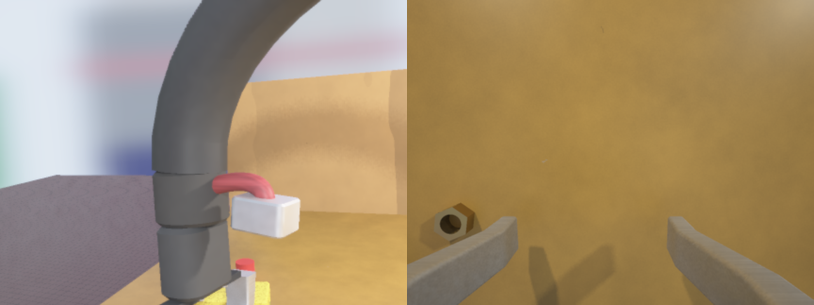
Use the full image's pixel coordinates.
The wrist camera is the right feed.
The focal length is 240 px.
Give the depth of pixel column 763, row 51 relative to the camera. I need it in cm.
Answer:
16.9
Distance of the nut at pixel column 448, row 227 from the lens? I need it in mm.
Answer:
158
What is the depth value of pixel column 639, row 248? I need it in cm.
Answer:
17.4
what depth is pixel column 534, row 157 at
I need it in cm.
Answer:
16.3
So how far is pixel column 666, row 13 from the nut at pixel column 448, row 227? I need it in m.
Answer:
0.203
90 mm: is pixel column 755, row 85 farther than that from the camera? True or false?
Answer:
true
